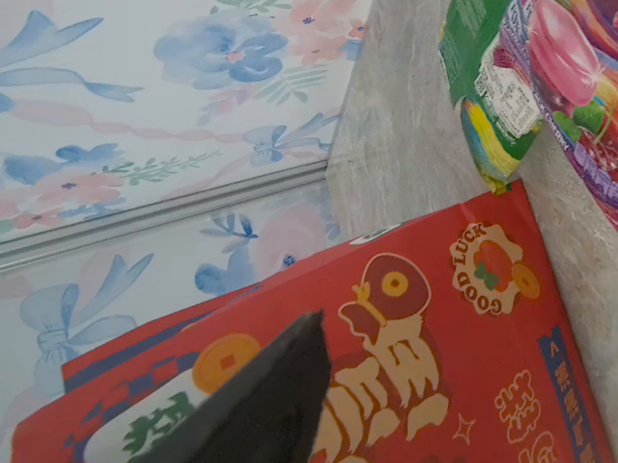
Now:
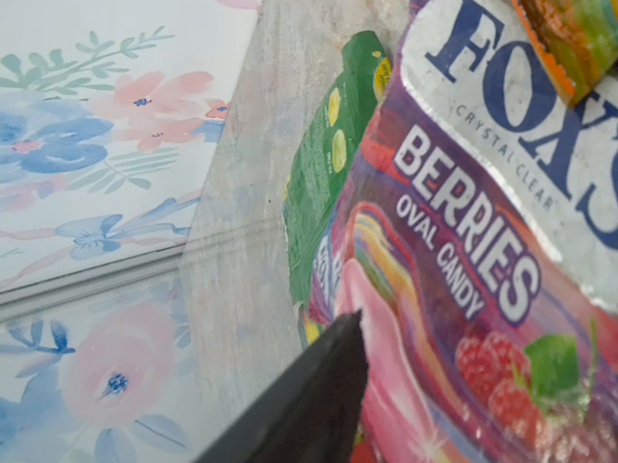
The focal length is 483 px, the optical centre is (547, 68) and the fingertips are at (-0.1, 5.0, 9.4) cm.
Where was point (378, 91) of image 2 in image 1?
out of view
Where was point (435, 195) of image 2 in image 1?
out of view
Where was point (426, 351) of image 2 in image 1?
[595, 24]
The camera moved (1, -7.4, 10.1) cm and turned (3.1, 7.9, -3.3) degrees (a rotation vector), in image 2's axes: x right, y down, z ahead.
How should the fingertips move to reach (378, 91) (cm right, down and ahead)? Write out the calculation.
In image 1: out of view, so can't triangulate
Depth ~ 20.7 cm
Right of the camera = (x - centre x) * depth / focal length = (378 - 547) * 20.7 / 483 = -7.2 cm
Down from the camera = (y - centre y) * depth / focal length = (91 - 68) * 20.7 / 483 = 1.0 cm
Offset = (right, down, depth) - fingertips = (-7.2, 1.0, 20.7) - (-0.1, 5.0, 9.4) = (-7.1, -4.0, 11.3) cm
Would closing now pinch that exact spot? no
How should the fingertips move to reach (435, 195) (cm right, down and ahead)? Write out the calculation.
In image 1: out of view, so can't triangulate
Depth ~ 11.1 cm
Right of the camera ~ -2.6 cm
Down from the camera ~ 2.7 cm
Offset = (right, down, depth) - fingertips = (-2.6, 2.7, 11.1) - (-0.1, 5.0, 9.4) = (-2.5, -2.3, 1.7) cm
Would closing now pinch that exact spot? no
